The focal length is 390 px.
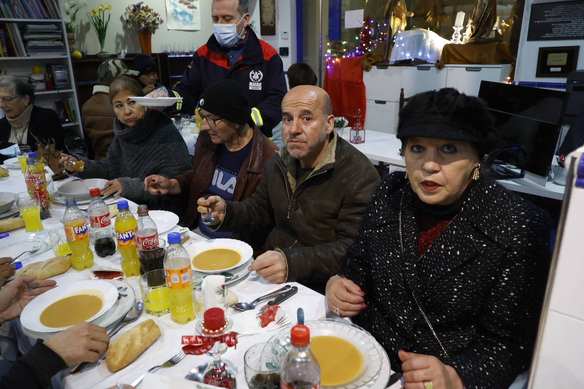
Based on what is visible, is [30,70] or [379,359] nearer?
[379,359]

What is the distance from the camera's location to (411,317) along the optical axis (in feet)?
4.27

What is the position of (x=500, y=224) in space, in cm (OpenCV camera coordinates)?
(61, 9, 116)

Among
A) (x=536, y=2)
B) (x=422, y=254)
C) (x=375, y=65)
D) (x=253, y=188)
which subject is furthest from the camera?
(x=375, y=65)

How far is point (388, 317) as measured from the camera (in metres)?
1.38

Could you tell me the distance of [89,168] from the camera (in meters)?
2.94

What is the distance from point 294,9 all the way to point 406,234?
22.7ft

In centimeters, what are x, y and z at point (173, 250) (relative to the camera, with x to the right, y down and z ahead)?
(-41, 20, 135)

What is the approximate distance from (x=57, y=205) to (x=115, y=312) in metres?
1.42

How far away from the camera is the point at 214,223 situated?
217cm

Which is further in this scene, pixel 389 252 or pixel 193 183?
pixel 193 183

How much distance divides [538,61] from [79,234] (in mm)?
5255

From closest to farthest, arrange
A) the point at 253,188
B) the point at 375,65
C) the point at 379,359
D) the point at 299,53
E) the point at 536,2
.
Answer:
the point at 379,359
the point at 253,188
the point at 536,2
the point at 375,65
the point at 299,53

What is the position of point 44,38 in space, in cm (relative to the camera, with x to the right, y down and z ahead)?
(-311, -197, 485)

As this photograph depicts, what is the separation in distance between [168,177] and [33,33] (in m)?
3.55

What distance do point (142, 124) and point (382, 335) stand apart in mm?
2191

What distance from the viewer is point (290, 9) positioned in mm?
7141

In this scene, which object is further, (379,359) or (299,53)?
(299,53)

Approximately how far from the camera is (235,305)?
1356 millimetres

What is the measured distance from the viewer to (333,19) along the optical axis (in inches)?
273

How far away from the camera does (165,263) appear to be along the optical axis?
1.29 meters

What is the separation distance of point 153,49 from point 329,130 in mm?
5133

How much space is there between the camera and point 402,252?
52.7 inches
